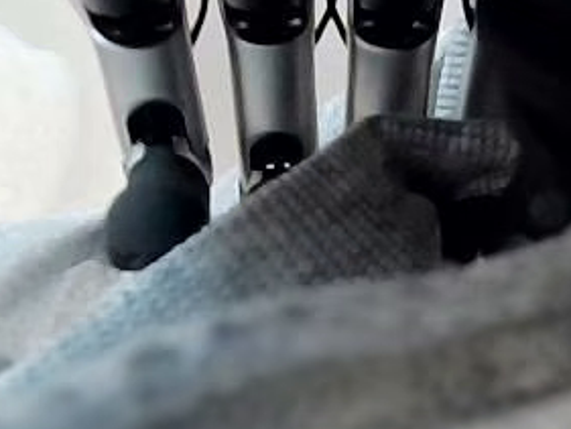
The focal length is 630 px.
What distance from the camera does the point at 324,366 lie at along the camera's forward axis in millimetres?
75

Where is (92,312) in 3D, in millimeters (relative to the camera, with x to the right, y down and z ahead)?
(-25, 13, 84)

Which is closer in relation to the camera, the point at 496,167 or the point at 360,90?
the point at 496,167

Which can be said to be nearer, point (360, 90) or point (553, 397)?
point (553, 397)

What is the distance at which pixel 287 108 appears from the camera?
0.137m

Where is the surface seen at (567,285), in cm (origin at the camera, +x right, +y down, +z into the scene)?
(3.3, 0.8, 7.3)

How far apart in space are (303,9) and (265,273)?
0.202 ft

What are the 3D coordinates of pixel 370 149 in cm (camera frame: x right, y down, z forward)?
(1.3, -0.9, 9.3)

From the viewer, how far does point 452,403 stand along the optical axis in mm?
71

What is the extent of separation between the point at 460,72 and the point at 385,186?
0.072m

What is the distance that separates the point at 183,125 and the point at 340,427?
77mm

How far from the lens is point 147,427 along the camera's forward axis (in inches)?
2.89

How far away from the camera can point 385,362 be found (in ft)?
0.243

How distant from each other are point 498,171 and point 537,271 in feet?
0.068

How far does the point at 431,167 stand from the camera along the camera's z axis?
0.093 metres

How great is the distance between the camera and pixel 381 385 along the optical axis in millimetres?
73

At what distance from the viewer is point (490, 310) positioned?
0.075 metres

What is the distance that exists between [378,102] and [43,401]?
9.1 cm

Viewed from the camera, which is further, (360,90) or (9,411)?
(360,90)

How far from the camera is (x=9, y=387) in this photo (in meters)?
0.078
